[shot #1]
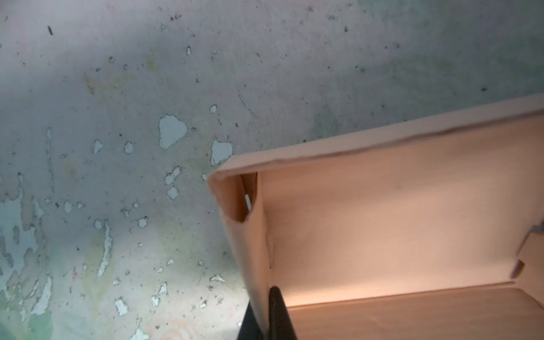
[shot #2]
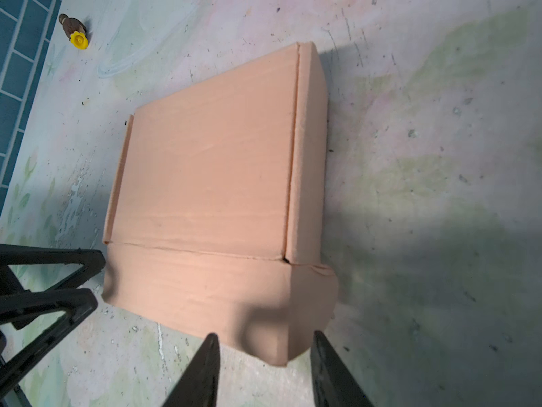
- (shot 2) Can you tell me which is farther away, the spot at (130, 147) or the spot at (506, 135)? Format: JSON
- {"estimate": "spot at (130, 147)"}
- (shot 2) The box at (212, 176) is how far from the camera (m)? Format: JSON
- {"estimate_m": 0.127}
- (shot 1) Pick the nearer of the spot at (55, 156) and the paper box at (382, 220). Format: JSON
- {"estimate": "paper box at (382, 220)"}
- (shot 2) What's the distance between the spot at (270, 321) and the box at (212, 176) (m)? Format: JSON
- {"estimate_m": 0.076}
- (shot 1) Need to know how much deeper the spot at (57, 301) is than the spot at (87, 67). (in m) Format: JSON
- {"estimate_m": 0.021}
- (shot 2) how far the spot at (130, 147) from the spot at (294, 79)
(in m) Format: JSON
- {"estimate_m": 0.138}
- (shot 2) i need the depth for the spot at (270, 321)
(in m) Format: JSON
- {"estimate_m": 0.094}
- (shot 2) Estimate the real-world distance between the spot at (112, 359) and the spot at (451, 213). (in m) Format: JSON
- {"estimate_m": 0.281}
